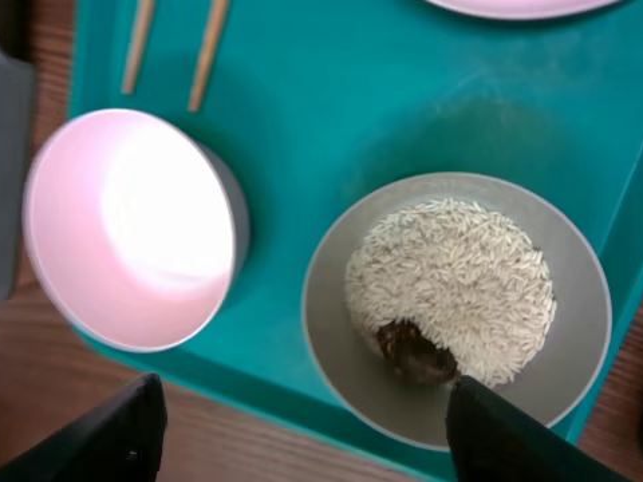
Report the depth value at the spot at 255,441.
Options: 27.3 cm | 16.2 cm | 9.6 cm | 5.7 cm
27.3 cm

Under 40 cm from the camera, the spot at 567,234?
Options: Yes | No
Yes

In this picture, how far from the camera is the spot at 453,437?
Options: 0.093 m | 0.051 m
0.093 m

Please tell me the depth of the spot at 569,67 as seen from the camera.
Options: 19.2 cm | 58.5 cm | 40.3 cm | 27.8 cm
19.2 cm

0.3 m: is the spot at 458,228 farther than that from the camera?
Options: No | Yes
No

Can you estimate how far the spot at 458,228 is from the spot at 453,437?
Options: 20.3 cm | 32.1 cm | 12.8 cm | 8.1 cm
12.8 cm

